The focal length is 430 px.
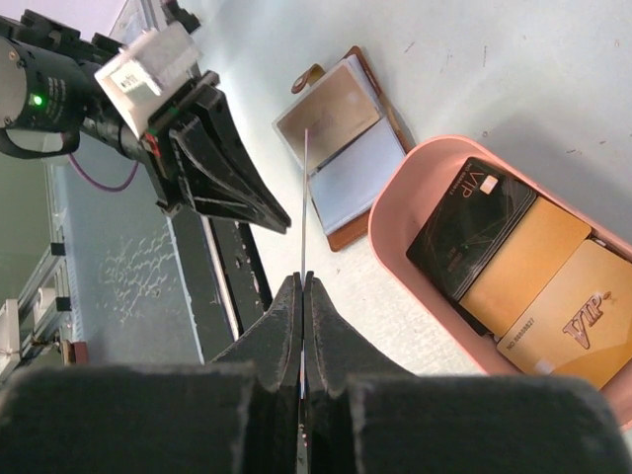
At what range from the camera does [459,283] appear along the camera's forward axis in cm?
28.6

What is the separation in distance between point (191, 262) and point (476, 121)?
369 mm

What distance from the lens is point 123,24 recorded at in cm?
75.1

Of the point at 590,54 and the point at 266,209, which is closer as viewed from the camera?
the point at 590,54

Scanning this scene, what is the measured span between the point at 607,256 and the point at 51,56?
36.4 cm

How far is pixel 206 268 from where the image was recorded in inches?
19.91

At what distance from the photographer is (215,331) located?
481mm

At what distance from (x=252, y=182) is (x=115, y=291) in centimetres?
45.5

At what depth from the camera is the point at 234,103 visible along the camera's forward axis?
50.7cm

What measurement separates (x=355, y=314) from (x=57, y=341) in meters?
0.739

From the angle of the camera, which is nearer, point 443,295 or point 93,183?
point 443,295

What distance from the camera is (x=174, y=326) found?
21.31 inches

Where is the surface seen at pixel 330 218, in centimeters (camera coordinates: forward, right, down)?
(37.3, 1.2, -1.6)

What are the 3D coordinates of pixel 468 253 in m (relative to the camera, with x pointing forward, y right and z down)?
(0.285, 0.101, 0.011)

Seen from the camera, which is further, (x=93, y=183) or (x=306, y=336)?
(x=93, y=183)

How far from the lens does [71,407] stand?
31 millimetres

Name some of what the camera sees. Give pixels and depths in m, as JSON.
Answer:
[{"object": "card holder", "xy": [348, 148], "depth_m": 0.371}, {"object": "pink tray", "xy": [399, 183], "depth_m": 0.302}]

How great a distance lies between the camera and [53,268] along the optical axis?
34.32 inches
